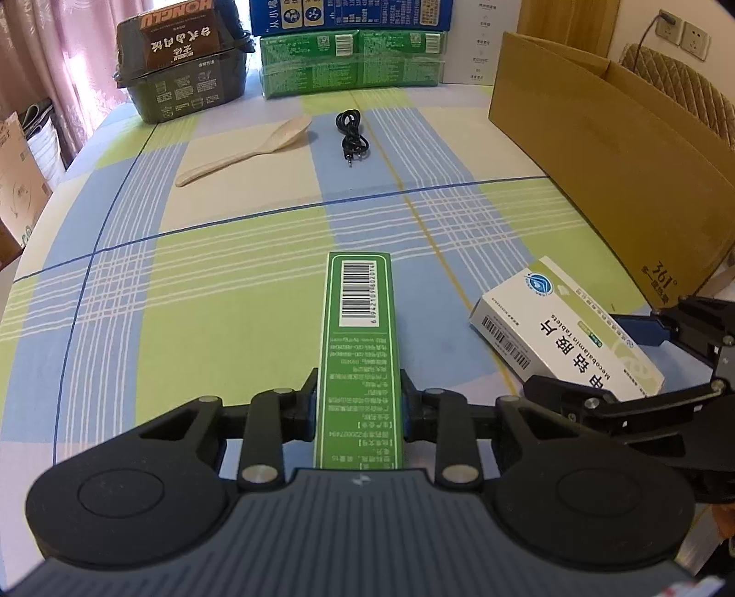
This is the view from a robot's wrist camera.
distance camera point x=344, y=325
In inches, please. 5.3 inches
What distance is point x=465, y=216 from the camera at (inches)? 10.5 inches
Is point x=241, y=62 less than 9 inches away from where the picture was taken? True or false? false
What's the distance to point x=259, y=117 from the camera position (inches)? 14.8 inches
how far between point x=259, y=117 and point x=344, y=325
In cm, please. 35.7 centimetres
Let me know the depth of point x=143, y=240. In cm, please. 24.5 centimetres
